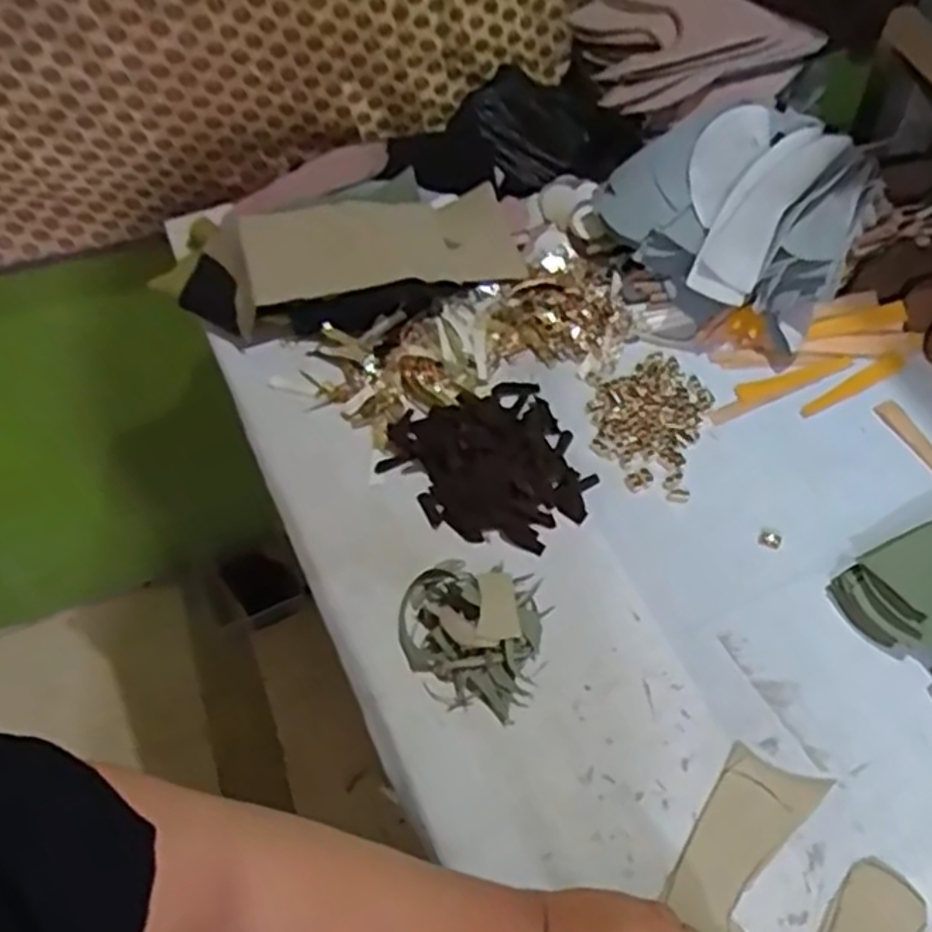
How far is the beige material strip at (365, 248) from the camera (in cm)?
81.3
